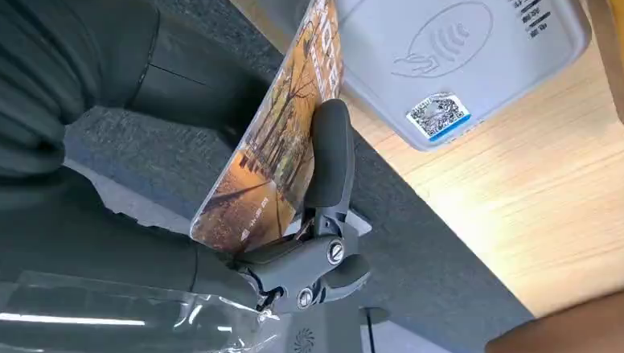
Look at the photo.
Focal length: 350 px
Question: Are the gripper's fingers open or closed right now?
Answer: Closed on a card

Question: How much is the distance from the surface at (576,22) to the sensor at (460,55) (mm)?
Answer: 43

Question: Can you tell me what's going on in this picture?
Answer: A dark robotic gripper is holding a card printed with an autumn tree scene beside a grey plastic item on a light wooden surface.

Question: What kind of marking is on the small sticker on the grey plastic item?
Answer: The sticker has a black-and-white QR code with a blue strip along one edge.

